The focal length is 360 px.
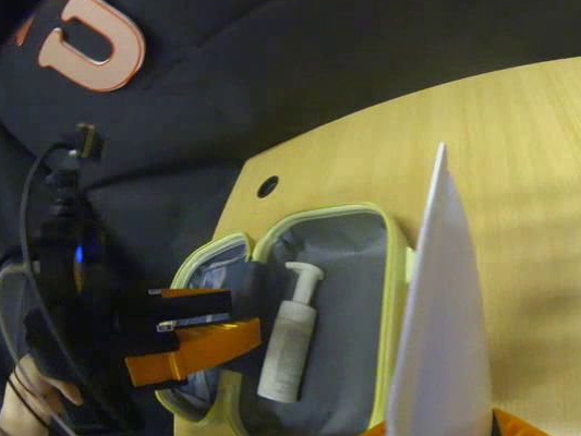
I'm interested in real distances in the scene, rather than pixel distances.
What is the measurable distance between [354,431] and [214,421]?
17.6 centimetres

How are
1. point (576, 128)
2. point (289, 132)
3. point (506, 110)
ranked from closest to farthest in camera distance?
point (576, 128) → point (506, 110) → point (289, 132)

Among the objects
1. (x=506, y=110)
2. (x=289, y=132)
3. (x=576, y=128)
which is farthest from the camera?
(x=289, y=132)

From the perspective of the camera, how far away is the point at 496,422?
0.094 meters

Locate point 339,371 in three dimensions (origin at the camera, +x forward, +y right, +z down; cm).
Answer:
(36.4, 4.5, 19.5)

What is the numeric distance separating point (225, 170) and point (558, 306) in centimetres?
84.8

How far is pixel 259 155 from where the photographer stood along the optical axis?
34.48 inches

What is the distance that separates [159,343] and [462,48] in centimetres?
60.3

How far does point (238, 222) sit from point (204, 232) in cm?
33.5

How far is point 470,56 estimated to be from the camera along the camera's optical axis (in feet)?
1.579

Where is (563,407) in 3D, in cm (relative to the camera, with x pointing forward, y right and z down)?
(19.0, 21.8, 18.7)

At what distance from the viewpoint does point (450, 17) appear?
41.4 centimetres

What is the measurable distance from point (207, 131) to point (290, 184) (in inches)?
10.11

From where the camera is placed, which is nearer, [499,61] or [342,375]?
[342,375]

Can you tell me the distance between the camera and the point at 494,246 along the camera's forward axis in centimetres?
33.4

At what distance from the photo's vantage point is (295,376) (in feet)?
1.230

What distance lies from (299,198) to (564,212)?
1.460ft

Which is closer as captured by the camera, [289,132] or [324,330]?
[324,330]

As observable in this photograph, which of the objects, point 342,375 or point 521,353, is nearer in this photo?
point 521,353

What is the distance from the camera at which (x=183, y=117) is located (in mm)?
715

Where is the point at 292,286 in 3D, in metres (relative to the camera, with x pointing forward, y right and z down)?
(0.477, 0.001, 0.104)

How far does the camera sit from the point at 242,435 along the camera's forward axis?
0.333 metres

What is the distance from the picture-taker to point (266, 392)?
363mm
